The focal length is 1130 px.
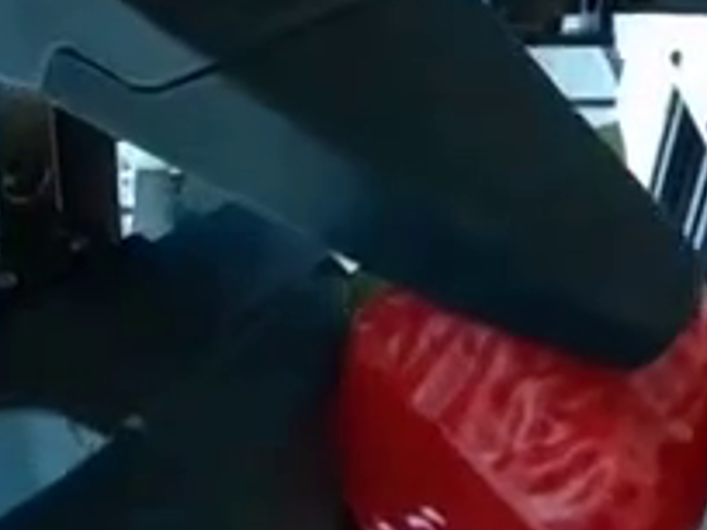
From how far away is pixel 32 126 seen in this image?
0.132 m

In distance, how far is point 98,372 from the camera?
12.3cm

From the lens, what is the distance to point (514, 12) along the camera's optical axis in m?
0.403

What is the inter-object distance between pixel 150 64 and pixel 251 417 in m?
0.027

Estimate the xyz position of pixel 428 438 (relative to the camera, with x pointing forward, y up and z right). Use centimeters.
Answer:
(8.4, -1.2, 0.6)

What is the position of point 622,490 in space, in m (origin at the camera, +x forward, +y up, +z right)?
(0.082, -0.016, 0.019)

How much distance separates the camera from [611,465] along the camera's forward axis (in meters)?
0.081

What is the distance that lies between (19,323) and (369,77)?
0.065m

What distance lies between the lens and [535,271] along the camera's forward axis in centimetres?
7.5

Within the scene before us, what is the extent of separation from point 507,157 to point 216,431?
0.091 feet

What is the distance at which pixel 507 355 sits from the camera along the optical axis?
83 mm

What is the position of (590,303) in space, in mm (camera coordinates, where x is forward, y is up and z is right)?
(75, -2, 16)

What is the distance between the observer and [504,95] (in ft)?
0.280

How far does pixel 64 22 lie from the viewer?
0.087 metres

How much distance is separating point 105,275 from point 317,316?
4.9 cm

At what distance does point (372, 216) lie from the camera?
7.8 cm
